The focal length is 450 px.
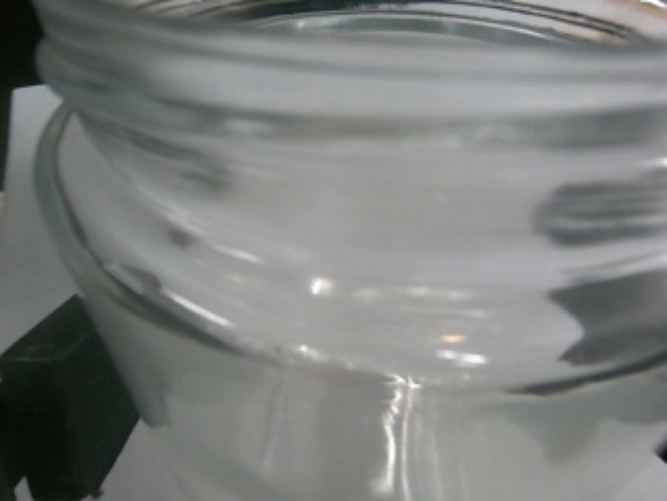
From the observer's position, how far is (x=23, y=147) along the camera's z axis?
0.33 metres

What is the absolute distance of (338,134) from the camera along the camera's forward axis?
290mm

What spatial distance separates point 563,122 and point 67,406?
0.33 m

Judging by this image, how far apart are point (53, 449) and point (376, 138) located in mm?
260

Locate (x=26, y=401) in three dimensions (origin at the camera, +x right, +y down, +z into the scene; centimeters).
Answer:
(-3.9, 1.9, 5.7)

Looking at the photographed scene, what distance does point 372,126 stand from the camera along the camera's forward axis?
291 mm

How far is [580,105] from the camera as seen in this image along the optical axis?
30.4cm

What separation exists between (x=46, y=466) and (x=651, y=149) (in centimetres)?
36.2

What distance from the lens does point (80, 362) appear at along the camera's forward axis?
6.1 cm

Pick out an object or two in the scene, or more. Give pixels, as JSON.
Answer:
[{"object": "clear jar", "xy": [409, 314]}]

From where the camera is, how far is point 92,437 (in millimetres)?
63

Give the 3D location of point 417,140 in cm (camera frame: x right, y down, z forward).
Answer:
(5.4, -7.1, 29.3)

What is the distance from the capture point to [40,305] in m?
0.23

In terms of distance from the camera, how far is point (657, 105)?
0.31 metres
